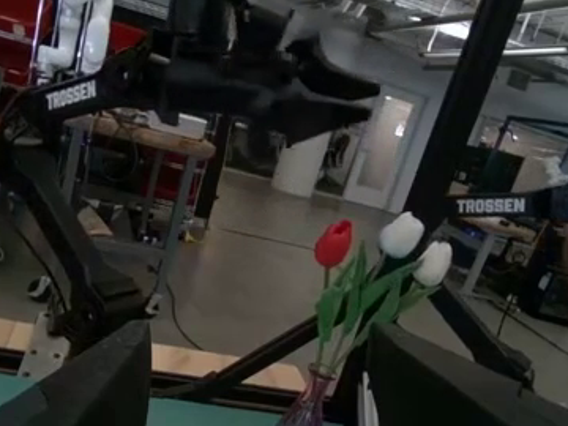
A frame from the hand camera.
Prompt: Does the white tulip @ (399, 237) appear on the left or right relative to the tool tip?
Options: left | right
Response: right

Prompt: Approach-axis distance from fingertips to the red tulip @ (336, 239), please.
Options: 371 mm | 190 mm
Response: 371 mm

Prompt: How far away along the pointing direction is the white tulip @ (399, 237) from the gripper fingertips?
Options: 400 mm | 283 mm | 564 mm
Response: 400 mm

Prompt: Identify whether the red tulip @ (336, 239) is left or right of the gripper in the image.
Options: left | right
Response: right

